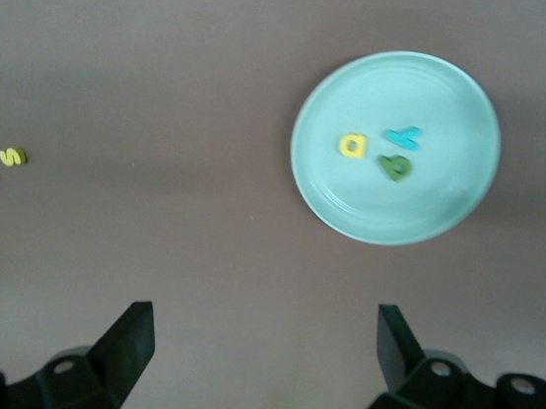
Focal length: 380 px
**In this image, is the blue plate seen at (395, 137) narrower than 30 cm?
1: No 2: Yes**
2: Yes

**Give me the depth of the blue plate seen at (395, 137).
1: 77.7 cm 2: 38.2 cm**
2: 38.2 cm

